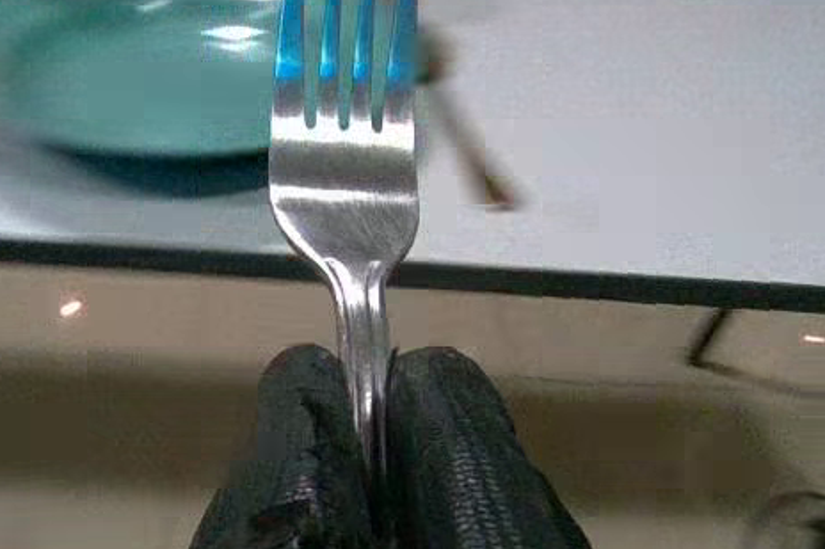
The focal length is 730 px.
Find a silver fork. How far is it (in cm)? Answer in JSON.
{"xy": [340, 166], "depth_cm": 12.0}
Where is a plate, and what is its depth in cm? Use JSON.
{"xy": [143, 59], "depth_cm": 38.0}
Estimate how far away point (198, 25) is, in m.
0.405
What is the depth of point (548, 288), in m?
0.283
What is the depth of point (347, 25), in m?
0.126
